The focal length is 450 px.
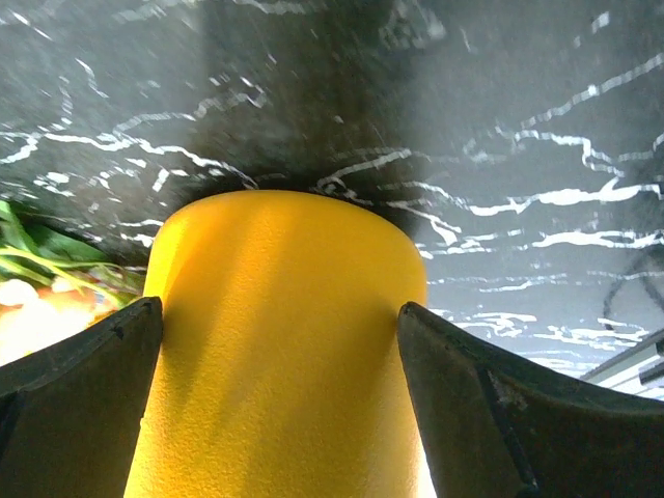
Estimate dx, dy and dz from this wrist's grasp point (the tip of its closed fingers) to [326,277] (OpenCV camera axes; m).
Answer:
(0.016, -0.010, -0.008)

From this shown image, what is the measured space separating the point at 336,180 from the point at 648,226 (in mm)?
120

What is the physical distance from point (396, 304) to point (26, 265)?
0.615 ft

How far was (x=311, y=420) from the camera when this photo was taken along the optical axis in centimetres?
12.2

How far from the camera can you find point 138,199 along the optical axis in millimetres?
185

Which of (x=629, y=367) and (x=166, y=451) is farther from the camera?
(x=629, y=367)

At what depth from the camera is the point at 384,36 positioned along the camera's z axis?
10.9cm

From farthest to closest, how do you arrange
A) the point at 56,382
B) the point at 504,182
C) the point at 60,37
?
the point at 504,182 → the point at 60,37 → the point at 56,382

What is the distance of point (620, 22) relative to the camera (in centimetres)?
10.4

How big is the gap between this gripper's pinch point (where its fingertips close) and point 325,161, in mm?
52

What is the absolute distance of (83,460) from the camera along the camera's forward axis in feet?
0.28

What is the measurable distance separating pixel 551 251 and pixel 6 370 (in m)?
0.20

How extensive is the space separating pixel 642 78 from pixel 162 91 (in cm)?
12.6

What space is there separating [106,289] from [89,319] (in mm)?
21

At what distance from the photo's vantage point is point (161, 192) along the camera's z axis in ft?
0.59

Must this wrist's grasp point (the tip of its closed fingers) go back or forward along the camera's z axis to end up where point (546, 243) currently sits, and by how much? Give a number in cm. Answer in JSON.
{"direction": "forward", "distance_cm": 5.0}

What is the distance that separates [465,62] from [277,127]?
56mm

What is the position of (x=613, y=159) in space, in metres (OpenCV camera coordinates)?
(0.085, -0.027, 0.146)

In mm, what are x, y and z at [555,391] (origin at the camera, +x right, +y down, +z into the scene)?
(36, 23, 76)

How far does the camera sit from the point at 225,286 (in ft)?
0.44

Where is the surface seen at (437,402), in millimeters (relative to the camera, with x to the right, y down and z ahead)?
(26, 38, 114)

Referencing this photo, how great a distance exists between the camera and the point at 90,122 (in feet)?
0.46

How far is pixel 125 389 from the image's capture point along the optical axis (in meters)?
0.11

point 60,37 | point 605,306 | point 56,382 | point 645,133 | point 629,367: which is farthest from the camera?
point 629,367

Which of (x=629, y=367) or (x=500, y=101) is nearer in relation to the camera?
(x=500, y=101)

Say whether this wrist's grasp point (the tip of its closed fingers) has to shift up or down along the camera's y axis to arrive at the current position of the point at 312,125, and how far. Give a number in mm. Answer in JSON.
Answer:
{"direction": "up", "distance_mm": 57}

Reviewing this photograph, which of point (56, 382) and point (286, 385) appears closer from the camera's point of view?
point (56, 382)
